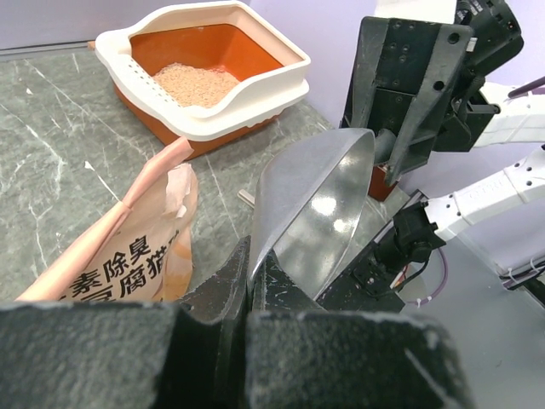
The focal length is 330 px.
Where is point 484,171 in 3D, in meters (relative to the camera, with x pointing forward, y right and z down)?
(0.763, 0.493, -0.081)

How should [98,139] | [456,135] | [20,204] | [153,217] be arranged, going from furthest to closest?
[98,139], [20,204], [456,135], [153,217]

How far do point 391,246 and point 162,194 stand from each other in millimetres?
489

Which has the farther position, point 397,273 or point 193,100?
point 193,100

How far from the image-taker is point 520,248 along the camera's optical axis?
0.78 meters

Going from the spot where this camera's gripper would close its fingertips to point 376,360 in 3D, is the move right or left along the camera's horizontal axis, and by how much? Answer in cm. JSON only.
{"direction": "right", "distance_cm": 1.6}

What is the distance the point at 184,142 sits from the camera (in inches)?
9.37

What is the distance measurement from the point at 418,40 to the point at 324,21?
707 millimetres

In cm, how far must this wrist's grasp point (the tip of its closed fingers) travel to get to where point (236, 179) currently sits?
52.4

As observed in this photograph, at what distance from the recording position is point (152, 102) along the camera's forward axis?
54.0cm

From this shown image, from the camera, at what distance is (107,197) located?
537mm

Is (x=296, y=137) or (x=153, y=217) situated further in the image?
(x=296, y=137)

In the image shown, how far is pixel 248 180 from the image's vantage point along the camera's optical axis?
2.216ft

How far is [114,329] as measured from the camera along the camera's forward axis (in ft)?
0.11

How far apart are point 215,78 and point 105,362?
0.85 m

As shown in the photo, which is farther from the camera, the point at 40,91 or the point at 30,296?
the point at 40,91

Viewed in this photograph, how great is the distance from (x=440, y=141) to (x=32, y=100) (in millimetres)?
665

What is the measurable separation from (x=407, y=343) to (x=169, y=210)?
11.93 inches

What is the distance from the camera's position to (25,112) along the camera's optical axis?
0.57m

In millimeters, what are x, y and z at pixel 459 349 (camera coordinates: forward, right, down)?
(622, 355, 270)

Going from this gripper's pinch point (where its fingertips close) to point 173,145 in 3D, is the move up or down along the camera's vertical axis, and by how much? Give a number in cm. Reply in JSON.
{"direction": "up", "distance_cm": 6.1}

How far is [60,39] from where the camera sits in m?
0.71

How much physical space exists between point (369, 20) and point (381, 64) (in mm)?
34

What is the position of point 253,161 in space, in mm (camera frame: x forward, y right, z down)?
(713, -38, -96)

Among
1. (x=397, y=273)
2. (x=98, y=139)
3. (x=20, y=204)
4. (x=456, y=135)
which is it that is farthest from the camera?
(x=397, y=273)

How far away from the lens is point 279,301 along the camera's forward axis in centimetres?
8.1

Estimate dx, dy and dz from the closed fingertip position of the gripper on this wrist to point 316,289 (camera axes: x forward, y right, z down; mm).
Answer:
(26, 30, 26)
